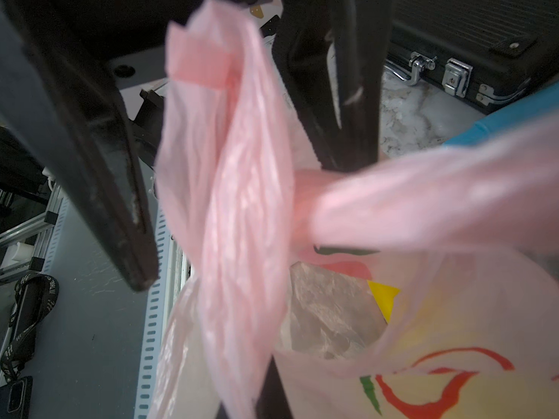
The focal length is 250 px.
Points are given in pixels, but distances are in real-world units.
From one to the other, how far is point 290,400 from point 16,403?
1.908 ft

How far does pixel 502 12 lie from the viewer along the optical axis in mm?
281

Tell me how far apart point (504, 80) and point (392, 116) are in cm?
11.1

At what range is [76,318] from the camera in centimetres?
45.0

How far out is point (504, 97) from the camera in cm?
27.8

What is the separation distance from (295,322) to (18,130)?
302 millimetres

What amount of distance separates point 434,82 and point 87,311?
25.75 inches

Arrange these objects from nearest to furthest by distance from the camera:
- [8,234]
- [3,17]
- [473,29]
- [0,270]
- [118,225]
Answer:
[3,17] → [118,225] → [473,29] → [0,270] → [8,234]

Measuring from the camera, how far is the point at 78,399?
382mm

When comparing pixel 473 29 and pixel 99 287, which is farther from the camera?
pixel 99 287

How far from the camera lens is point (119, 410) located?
0.35 meters

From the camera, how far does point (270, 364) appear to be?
0.08 meters

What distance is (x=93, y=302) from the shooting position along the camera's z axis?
1.472 ft

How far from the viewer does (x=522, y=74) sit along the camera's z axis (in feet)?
0.85

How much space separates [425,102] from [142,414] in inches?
21.42

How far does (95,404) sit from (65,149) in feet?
1.63

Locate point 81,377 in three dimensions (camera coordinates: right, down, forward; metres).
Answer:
(-0.335, 0.264, 0.397)

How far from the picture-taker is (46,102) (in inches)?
1.78

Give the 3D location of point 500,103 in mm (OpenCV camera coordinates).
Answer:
(227, -102, 285)

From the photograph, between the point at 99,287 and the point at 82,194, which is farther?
the point at 99,287

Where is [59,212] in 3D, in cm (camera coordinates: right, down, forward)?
(-59.6, 0.7, 62.5)

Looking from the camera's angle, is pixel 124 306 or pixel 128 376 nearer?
pixel 128 376

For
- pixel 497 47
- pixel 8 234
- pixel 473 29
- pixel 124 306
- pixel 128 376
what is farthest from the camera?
pixel 8 234
